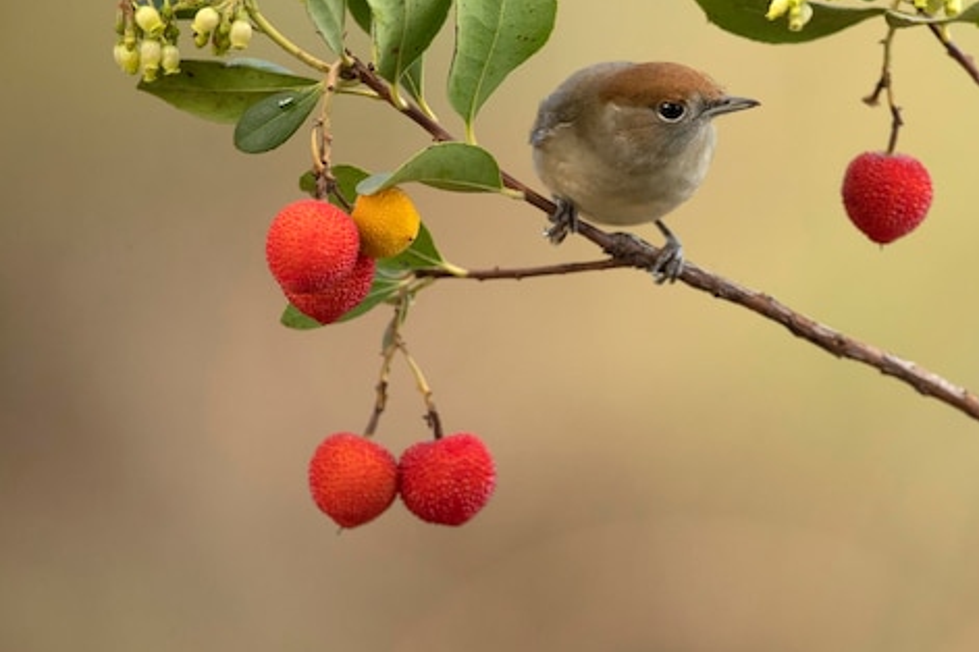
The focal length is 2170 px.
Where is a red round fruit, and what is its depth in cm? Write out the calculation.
Location: (447, 478)
Endpoints: (398, 491), (493, 466)
Size in pixels = sqrt((493 - 398)^2 + (491 - 466)^2) = 98 px
Real size ≈ 2.1 cm
Depth = focal length * real size / size in pixels = 2170 * 2.1 / 98 = 46.5 cm
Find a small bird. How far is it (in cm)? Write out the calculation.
Location: (628, 146)
Endpoints: (547, 227), (709, 77)
Size in pixels = sqrt((709 - 547)^2 + (227 - 77)^2) = 221 px
Real size ≈ 5.7 cm
Depth = focal length * real size / size in pixels = 2170 * 5.7 / 221 = 56.0 cm
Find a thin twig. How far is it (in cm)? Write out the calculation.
Location: (522, 270)
Endpoints: (414, 275), (628, 264)
Size in pixels = sqrt((628 - 414)^2 + (275 - 264)^2) = 214 px
Real size ≈ 4.3 cm
Depth = focal length * real size / size in pixels = 2170 * 4.3 / 214 = 43.6 cm
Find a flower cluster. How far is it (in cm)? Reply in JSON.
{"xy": [173, 7], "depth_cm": 41.7}
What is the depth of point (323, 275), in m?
0.395
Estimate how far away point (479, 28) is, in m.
0.430
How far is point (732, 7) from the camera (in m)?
0.448
